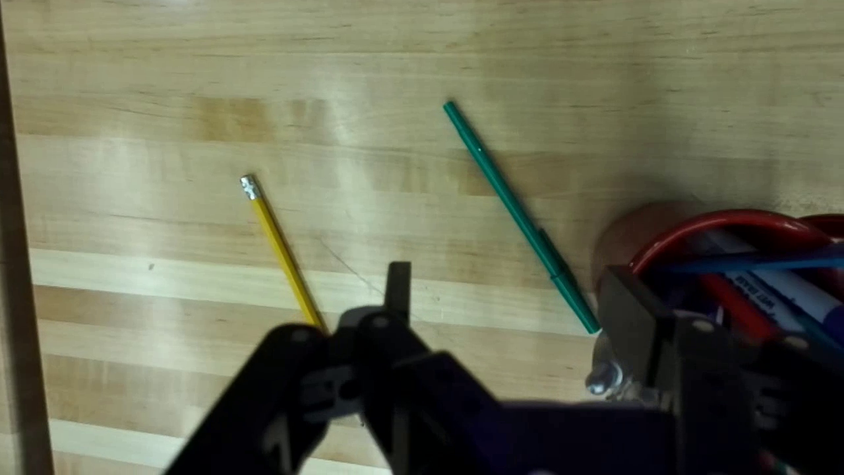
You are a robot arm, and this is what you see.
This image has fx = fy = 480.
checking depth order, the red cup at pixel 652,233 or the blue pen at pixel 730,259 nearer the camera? The blue pen
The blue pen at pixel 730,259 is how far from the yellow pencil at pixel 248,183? 0.258 meters
